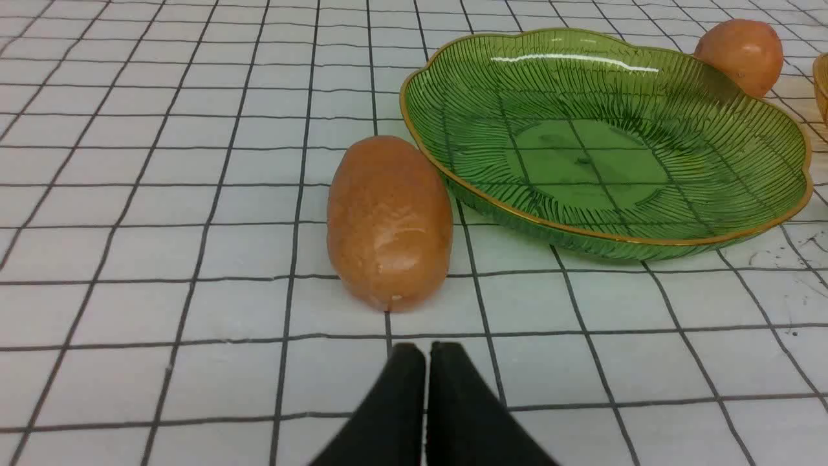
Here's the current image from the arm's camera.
> i need the depth for the potato at [389, 208]
A rough figure will do. Reply in plain English.
About 10 inches.
> How long is the potato at [389, 208] from one end to the other? A rough figure will do. Reply in plain English.
Maybe 4 inches.
> How wide is the potato at [389, 208], so I know how far to open the claw? A rough figure will do. Reply in plain English.
Something like 2 inches.
